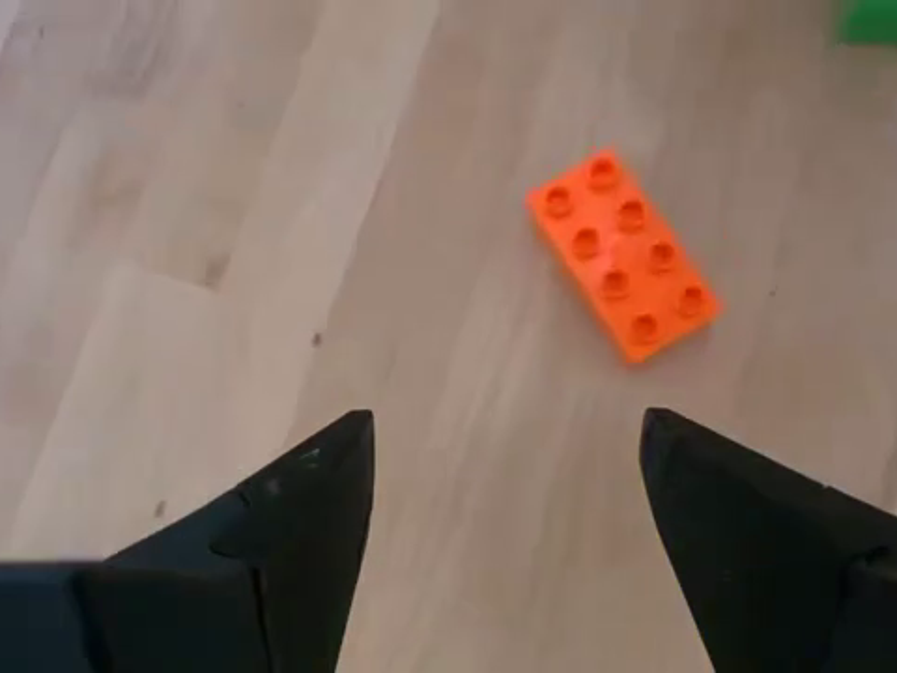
Seen from the camera, is the motion left or right when the hand shifts sideways from where the orange block @ (602, 225) is to where the green block @ (877, 28) is?
[A] left
[B] right
[B]
Is it wrong to say that the orange block @ (602, 225) sits left of the green block @ (877, 28) from the camera's point of view?
[A] no
[B] yes
[A]
